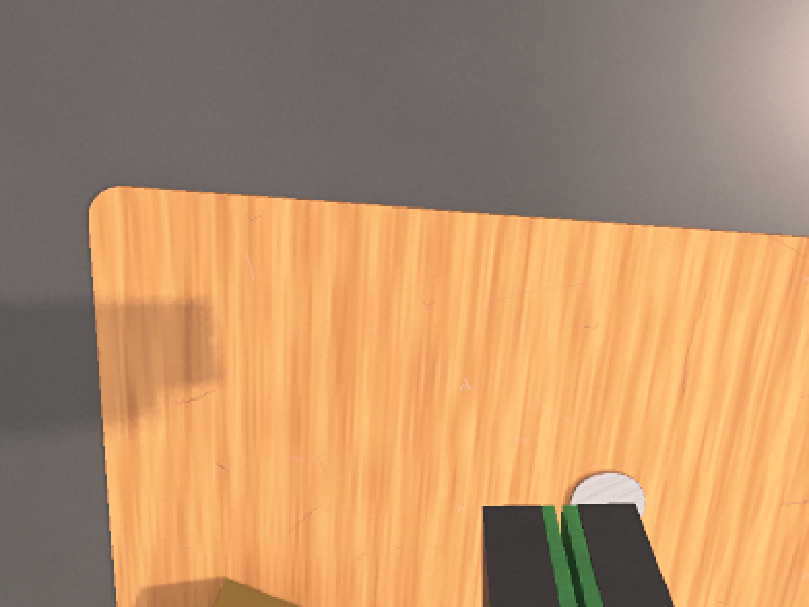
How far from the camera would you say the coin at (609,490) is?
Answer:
21.7 cm
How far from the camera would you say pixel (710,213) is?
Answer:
19.6 cm
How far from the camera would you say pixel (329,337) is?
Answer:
20.3 cm
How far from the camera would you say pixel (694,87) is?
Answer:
18.5 cm
